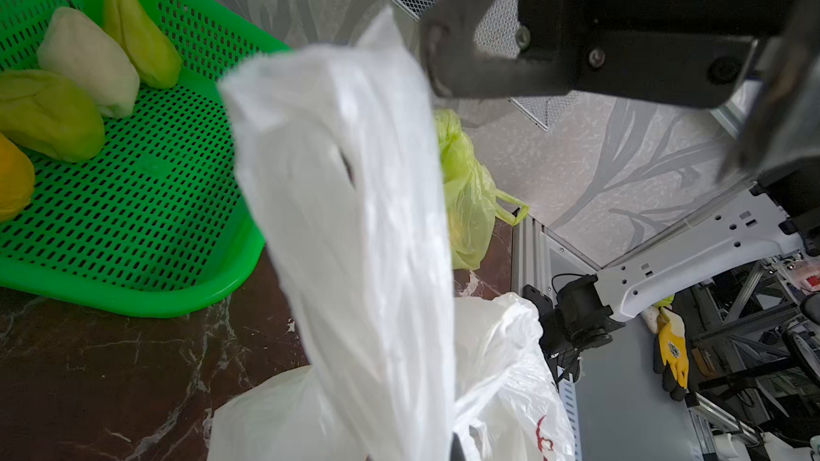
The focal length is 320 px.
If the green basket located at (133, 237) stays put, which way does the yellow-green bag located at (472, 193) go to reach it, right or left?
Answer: left
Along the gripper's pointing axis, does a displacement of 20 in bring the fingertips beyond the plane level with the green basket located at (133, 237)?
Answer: yes
